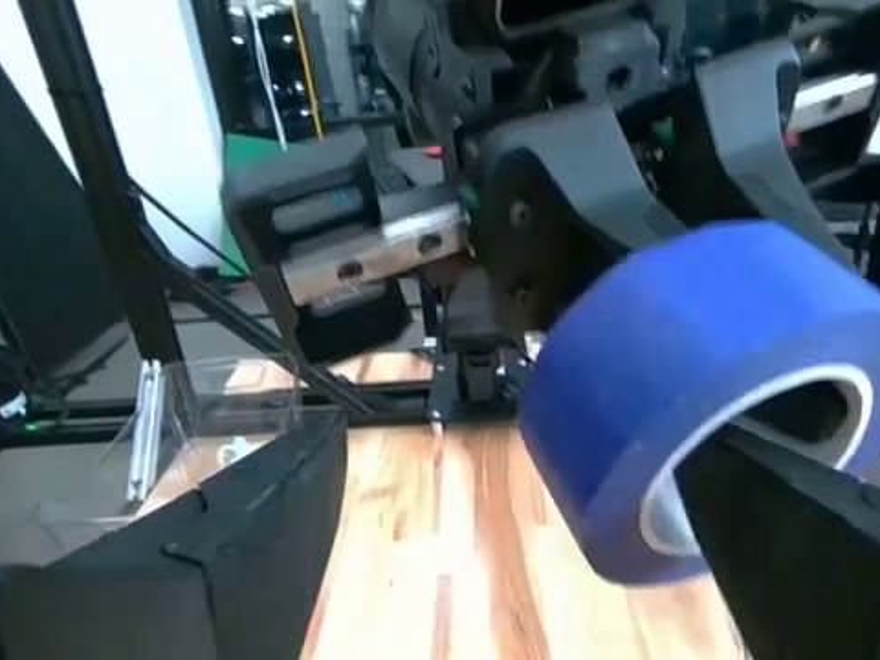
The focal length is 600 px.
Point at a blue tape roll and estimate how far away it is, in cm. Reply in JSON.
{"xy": [730, 318], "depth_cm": 7.9}
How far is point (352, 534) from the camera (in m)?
0.554
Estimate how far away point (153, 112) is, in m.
3.135
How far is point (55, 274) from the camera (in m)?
2.780
